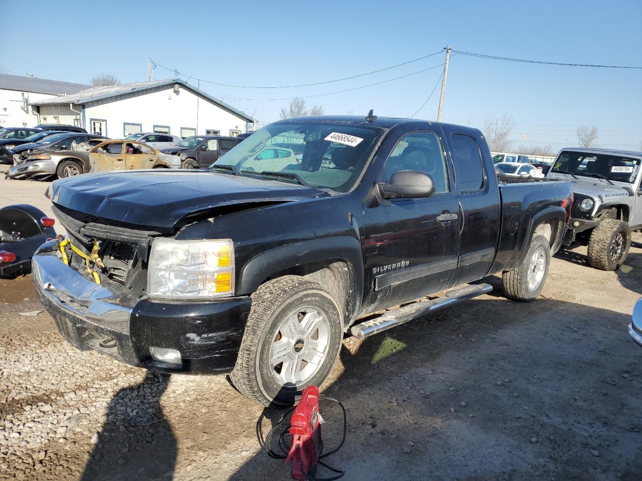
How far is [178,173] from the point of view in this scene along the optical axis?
369 centimetres

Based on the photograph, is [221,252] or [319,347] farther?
[319,347]

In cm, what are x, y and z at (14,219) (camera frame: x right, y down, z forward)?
(-339, -24, 523)

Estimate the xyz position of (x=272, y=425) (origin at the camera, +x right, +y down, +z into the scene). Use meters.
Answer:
(-0.30, 1.14, 2.93)

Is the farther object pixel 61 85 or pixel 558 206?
pixel 61 85

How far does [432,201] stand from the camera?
152 inches

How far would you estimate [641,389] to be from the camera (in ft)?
12.1

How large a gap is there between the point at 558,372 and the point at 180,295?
10.4 ft

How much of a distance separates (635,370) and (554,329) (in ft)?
3.08

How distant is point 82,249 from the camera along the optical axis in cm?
325

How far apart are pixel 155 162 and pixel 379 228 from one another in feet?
41.7

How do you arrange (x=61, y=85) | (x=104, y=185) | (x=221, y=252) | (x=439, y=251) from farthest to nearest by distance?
(x=61, y=85), (x=439, y=251), (x=104, y=185), (x=221, y=252)

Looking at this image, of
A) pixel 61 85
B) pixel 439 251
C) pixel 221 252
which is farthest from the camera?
pixel 61 85

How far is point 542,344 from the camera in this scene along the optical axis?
4.48 m

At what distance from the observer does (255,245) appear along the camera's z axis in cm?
267

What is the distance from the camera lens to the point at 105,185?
10.1ft

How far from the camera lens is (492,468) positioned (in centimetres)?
264

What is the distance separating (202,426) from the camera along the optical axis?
9.43ft

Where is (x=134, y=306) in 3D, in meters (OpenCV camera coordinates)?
(-1.02, 0.36, 2.58)

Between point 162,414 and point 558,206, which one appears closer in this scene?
point 162,414

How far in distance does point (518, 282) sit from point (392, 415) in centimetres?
303

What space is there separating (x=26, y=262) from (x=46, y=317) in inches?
32.5

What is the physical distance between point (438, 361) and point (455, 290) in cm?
93
